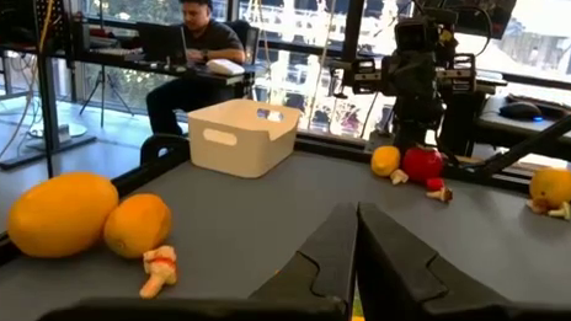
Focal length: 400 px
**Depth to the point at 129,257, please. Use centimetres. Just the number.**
39.7

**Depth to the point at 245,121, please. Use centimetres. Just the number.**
73.3

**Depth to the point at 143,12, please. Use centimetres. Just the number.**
353.8

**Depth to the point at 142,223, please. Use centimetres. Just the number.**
39.9

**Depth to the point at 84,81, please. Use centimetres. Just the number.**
369.5

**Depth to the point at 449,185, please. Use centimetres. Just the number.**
68.5

